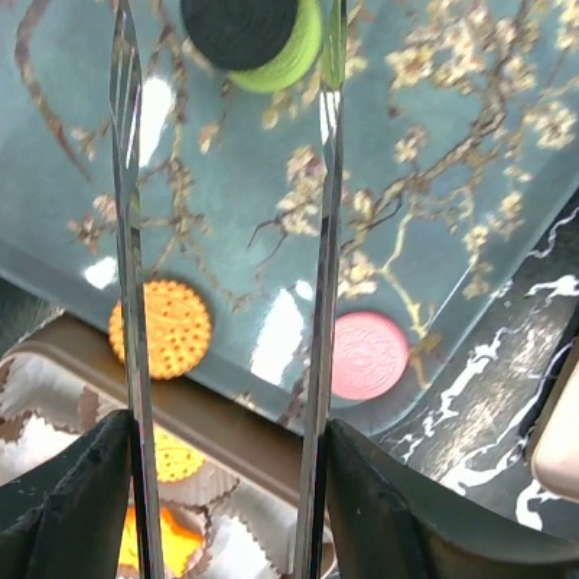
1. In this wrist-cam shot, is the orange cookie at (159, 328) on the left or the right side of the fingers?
left
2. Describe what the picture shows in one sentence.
A gripper with two long, thin fingers is above a blue-grey tray with a blossom-branch pattern and colourful round cookie-like items on it, next to a brown box with paper liners on a black and white marbled surface.
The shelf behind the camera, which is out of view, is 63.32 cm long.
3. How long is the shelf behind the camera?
The shelf is 63.32 cm long.
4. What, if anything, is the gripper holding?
The gripper isn't holding anything.
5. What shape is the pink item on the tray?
Round, like a disc
